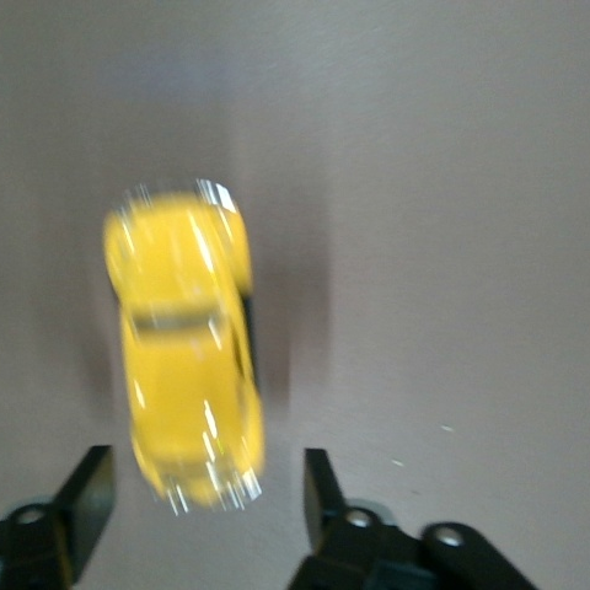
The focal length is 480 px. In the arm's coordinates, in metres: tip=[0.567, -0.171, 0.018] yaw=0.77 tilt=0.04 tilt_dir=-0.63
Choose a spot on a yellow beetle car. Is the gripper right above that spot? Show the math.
Yellow beetle car: pixel (184, 357)
Spot straight below the gripper: (211, 470)
Offset right in the picture ≈ -0.005 m
Offset up in the picture ≈ 0.047 m
Picture right, in the arm's axes = (cos(yaw), sin(yaw)) = (cos(0.77), sin(0.77)) = (0.718, 0.696)
Picture up, in the arm's axes = (-sin(yaw), cos(yaw)) = (-0.696, 0.718)
Move = offset right * picture right + offset up * picture up = -0.005 * (0.718, 0.696) + 0.047 * (-0.696, 0.718) = (-0.036, 0.030) m
Target = tip + move = (0.567, -0.171) + (-0.036, 0.030) = (0.531, -0.141) m
Distance to move = sqrt((-0.036)^2 + 0.030^2) = 0.047 m
Lined up (within 0.02 m)? 0.047 >= 0.02, so no
